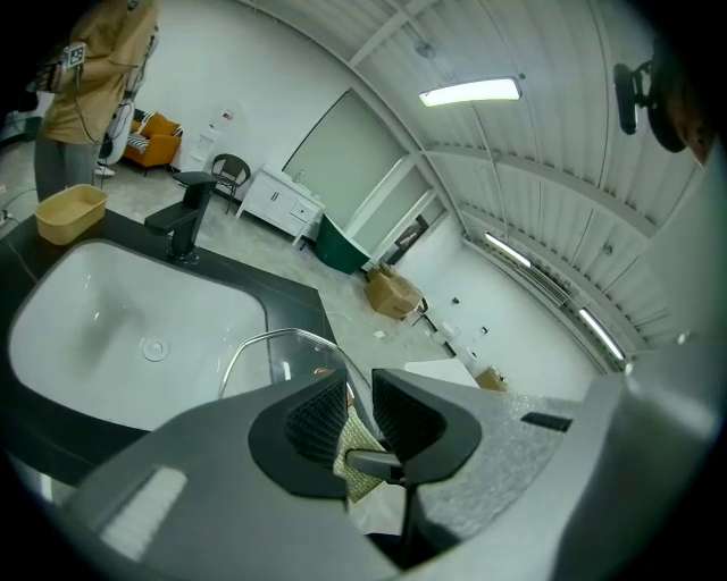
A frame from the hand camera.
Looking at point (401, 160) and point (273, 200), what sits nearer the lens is point (273, 200).
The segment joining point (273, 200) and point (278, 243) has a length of sixty-two centimetres.
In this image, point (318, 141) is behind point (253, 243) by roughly thirty-five centimetres.
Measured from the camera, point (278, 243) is two hundred thirty-three centimetres away.
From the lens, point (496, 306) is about three hundred sixty-one centimetres away.
